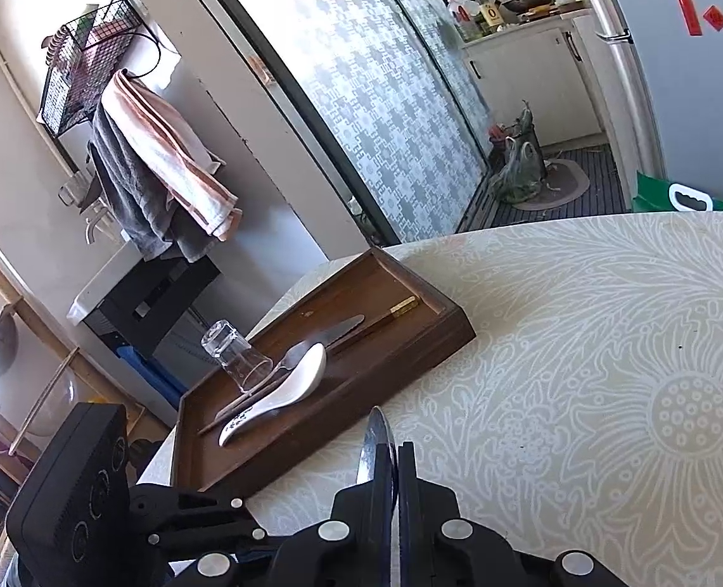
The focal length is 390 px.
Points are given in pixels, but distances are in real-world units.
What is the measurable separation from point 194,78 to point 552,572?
80.9cm

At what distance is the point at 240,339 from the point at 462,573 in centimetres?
31.6

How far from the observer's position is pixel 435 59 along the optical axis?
4.777 ft

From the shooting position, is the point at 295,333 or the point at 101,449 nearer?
the point at 101,449

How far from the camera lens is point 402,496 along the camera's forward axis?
0.298 feet

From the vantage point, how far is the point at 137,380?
1.142 metres

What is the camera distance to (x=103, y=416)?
141 mm

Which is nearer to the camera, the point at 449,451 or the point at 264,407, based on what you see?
the point at 449,451

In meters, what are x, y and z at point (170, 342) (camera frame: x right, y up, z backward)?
(-0.589, -0.131, -1.090)

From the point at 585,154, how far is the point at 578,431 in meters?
1.919

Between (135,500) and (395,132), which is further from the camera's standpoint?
(395,132)

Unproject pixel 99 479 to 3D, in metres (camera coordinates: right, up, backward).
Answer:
(-0.114, -0.072, -0.123)

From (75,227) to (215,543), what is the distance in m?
1.259

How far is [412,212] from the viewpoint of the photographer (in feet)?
3.784

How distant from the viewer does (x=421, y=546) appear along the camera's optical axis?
2.81 inches

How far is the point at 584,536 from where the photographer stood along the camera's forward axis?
0.120 metres

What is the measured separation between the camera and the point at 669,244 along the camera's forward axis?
217mm
